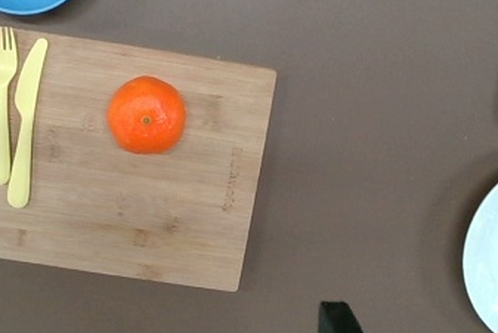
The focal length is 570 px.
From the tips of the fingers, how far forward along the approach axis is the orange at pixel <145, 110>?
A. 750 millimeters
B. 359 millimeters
B
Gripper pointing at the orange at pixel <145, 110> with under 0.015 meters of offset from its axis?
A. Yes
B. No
B
